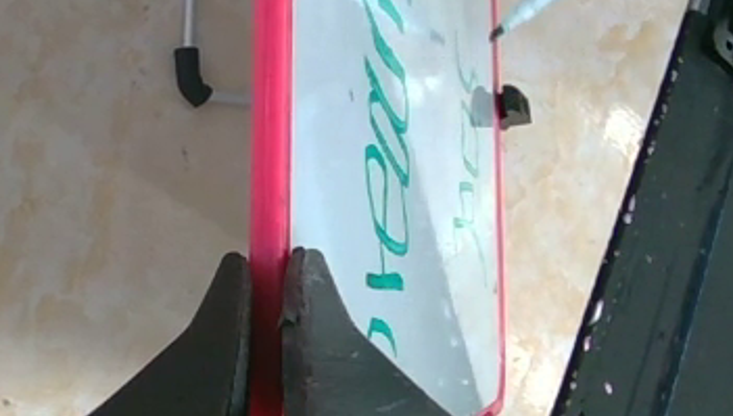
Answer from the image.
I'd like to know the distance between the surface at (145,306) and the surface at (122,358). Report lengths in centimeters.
Around 2.3 cm.
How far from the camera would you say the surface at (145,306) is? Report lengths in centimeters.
Maybe 36.3 cm.
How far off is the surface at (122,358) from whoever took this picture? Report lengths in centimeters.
Somewhere near 35.6 cm.
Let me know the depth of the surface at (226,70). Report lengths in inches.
15.6 in or so.
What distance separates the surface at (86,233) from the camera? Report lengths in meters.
Estimated at 0.353 m.
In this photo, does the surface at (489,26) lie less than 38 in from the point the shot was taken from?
Yep
